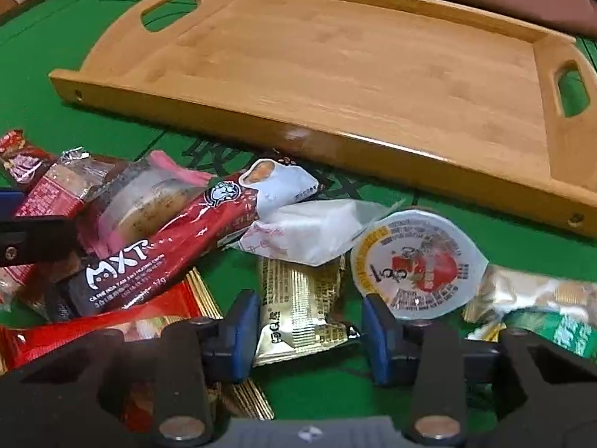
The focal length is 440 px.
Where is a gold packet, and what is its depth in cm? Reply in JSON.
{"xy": [298, 295], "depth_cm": 14.6}
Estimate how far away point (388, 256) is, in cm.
14.5
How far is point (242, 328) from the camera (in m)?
0.104
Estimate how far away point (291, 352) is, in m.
0.141
